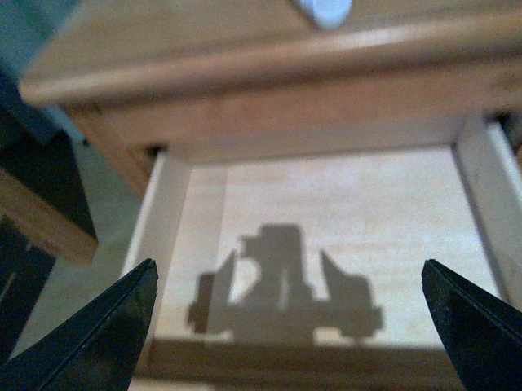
Robot self-check: advance 10 centimetres in gripper direction; still short of the drawer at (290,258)? Yes or no?
yes
Which way should the end effector shift to line up with the drawer, left or right?
right
